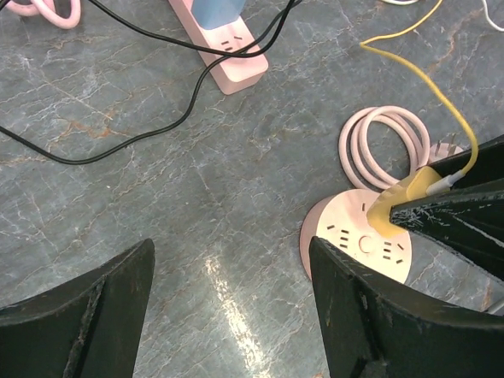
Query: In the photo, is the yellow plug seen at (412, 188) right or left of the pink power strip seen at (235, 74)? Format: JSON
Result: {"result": "right"}
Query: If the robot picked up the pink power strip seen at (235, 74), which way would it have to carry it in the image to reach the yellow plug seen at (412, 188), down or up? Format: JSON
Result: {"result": "down"}
